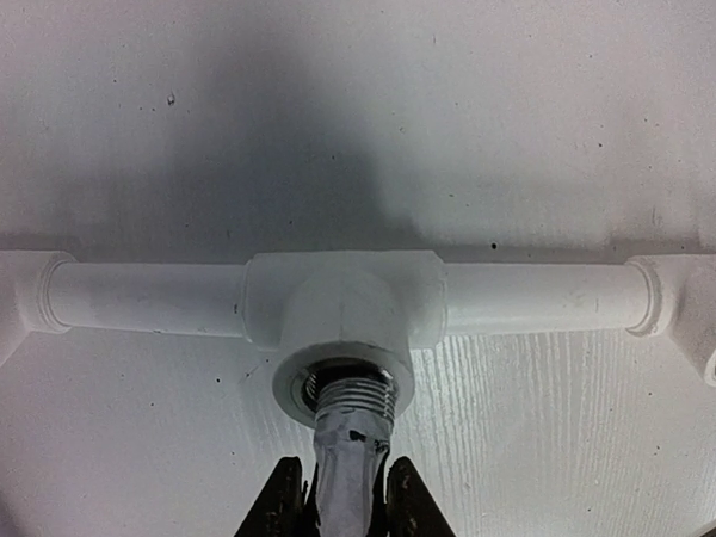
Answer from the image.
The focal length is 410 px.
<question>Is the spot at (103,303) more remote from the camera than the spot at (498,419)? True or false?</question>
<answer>false</answer>
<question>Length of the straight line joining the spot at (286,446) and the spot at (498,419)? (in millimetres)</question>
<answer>Roughly 94 millimetres.</answer>
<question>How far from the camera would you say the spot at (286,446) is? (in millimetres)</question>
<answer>That's 166 millimetres.</answer>
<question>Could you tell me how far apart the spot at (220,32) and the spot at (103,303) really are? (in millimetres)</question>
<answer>About 119 millimetres.</answer>
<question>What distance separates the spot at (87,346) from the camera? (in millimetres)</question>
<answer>It's 160 millimetres away.</answer>
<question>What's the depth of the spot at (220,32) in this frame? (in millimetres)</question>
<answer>Depth: 142 millimetres.</answer>
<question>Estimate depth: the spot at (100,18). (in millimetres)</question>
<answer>Depth: 139 millimetres.</answer>
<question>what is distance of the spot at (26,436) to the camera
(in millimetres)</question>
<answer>168 millimetres from the camera.</answer>
